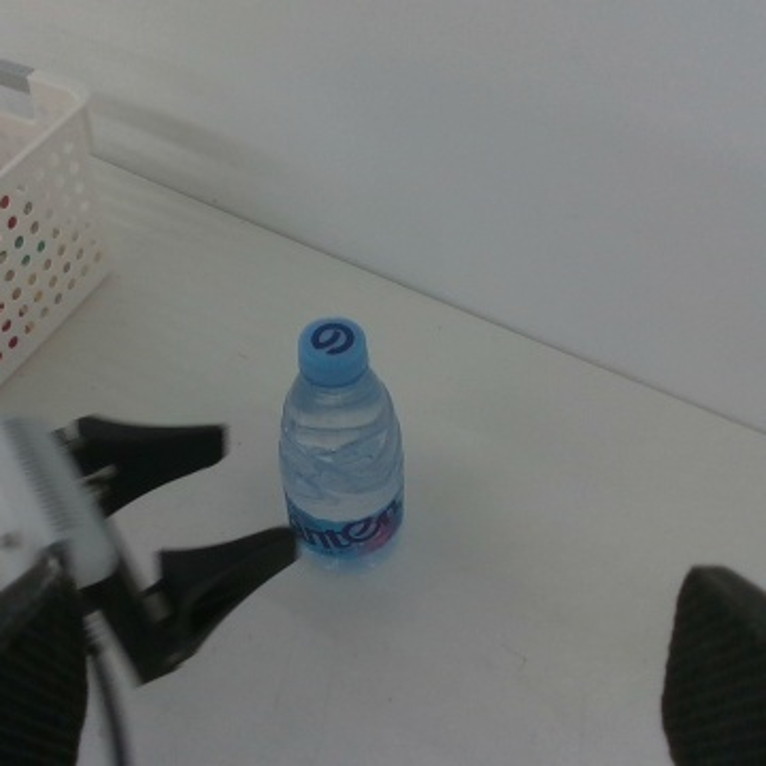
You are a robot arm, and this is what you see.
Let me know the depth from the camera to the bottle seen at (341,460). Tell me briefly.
Maybe 0.468 meters.
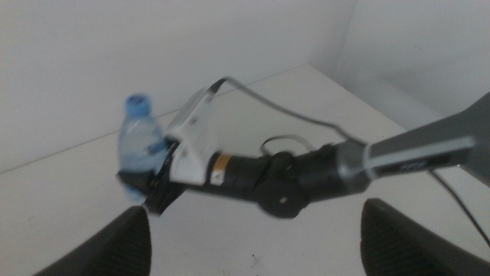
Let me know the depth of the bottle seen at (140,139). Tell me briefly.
Maybe 0.423 meters.
